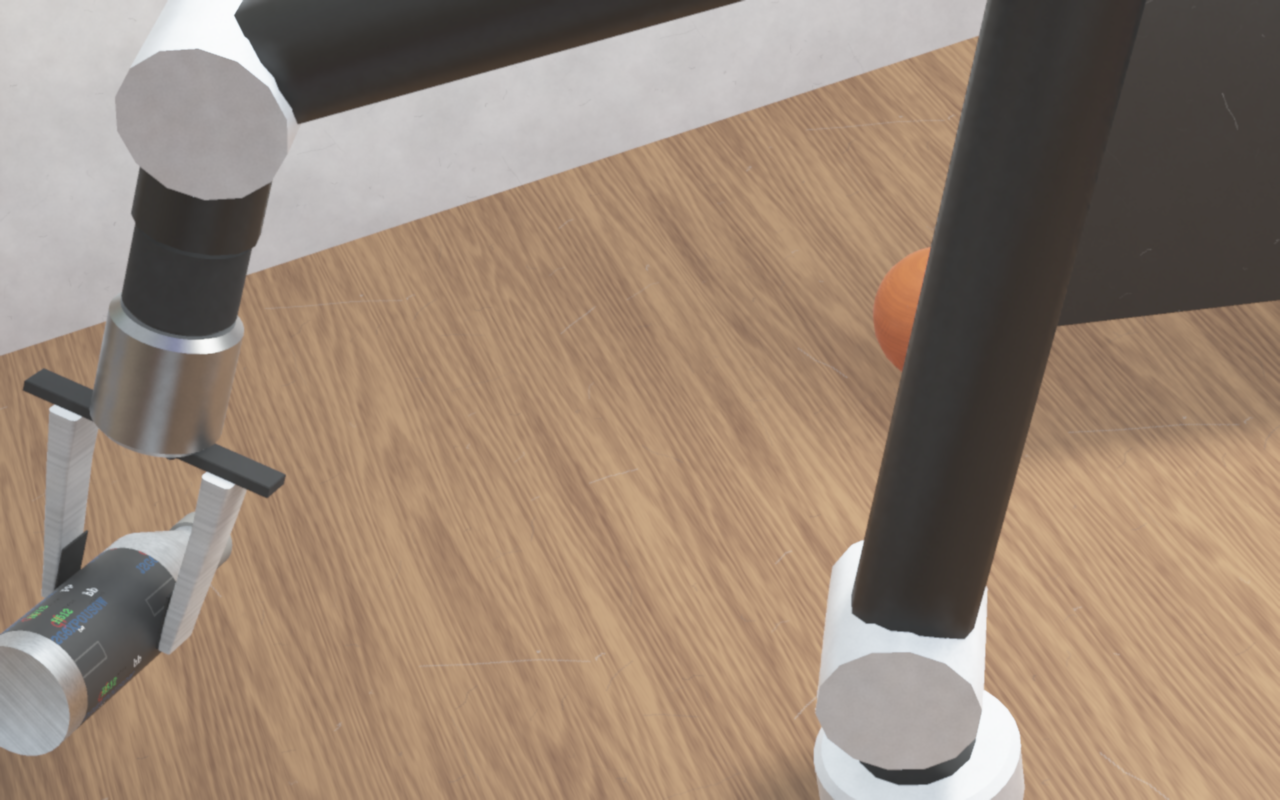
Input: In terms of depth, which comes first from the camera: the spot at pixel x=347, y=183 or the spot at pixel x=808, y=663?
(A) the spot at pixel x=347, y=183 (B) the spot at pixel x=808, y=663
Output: (B) the spot at pixel x=808, y=663
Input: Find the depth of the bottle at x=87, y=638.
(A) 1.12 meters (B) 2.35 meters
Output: (A) 1.12 meters
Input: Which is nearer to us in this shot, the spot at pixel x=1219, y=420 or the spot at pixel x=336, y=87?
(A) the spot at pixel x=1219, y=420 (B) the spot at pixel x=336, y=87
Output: (B) the spot at pixel x=336, y=87
